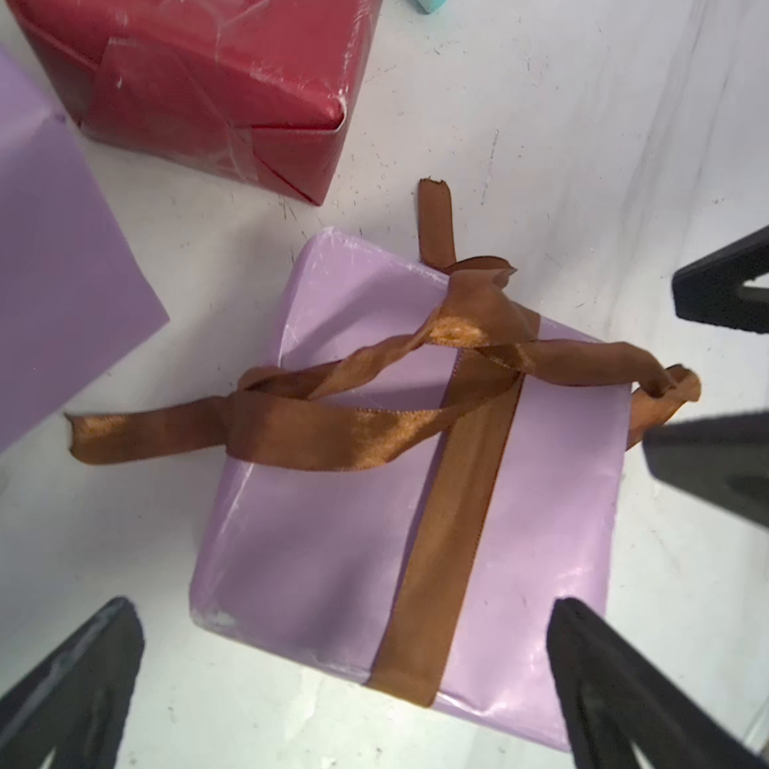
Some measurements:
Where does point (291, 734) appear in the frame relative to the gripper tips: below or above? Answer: Point (291, 734) appears below the gripper tips in the frame.
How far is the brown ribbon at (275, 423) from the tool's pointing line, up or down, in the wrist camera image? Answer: You need 1.1 centimetres up.
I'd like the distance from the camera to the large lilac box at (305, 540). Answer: Looks like 13.7 centimetres.
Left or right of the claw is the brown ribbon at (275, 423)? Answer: Should be left.
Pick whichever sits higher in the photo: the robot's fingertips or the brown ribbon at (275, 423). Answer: In the photo, the brown ribbon at (275, 423) appears higher than the robot's fingertips.
